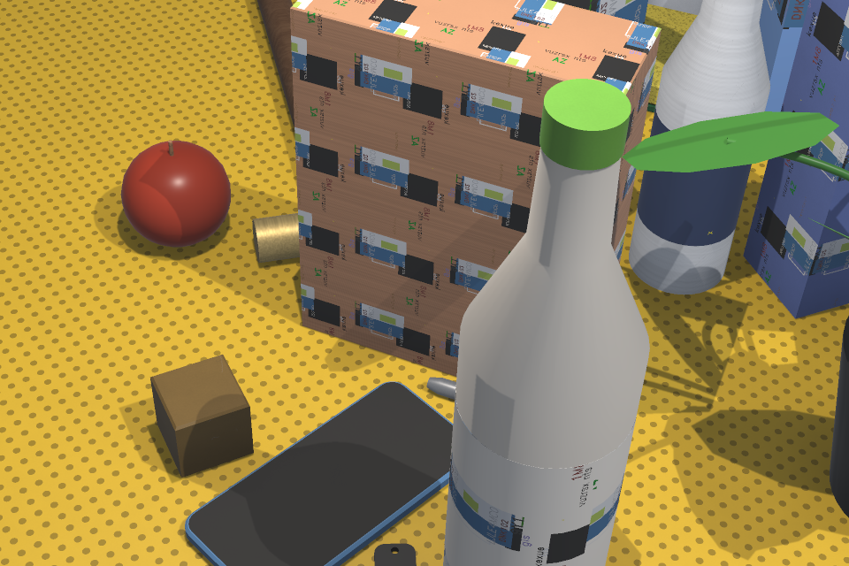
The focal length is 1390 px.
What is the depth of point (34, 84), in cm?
97.9
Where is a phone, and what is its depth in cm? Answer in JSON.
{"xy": [331, 486], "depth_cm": 72.1}
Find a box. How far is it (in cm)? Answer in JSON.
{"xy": [434, 151], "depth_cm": 68.8}
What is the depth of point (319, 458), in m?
0.734
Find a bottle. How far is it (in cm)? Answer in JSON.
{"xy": [551, 360], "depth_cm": 52.2}
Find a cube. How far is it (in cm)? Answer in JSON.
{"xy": [202, 415], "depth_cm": 71.1}
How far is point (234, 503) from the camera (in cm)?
71.1
